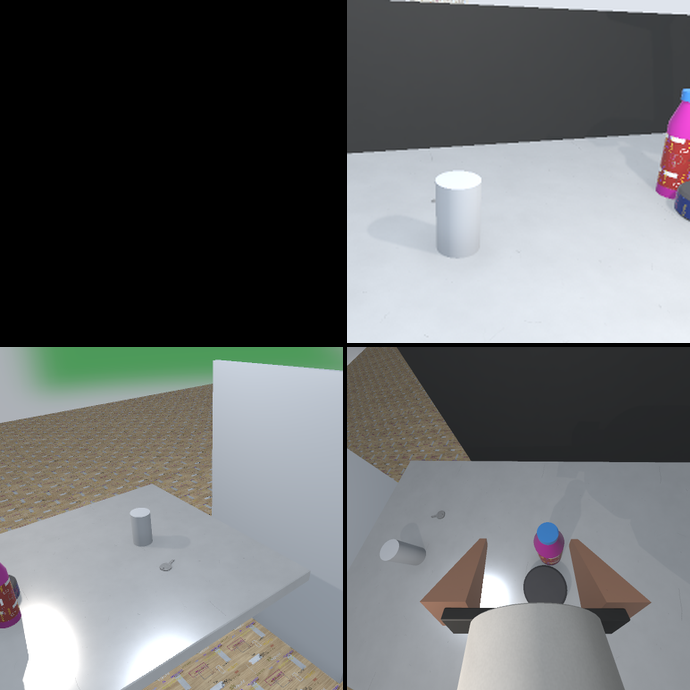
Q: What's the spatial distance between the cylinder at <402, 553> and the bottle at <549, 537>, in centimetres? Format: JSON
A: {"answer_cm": 34.5}
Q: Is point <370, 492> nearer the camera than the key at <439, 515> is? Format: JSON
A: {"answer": false}
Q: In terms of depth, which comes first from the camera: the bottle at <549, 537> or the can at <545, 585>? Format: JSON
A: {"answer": "bottle"}
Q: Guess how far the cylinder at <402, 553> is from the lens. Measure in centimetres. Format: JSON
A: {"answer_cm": 35.9}
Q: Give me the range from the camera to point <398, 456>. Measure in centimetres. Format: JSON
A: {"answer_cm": 168.0}
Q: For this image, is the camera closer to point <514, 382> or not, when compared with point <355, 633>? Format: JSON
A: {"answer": false}
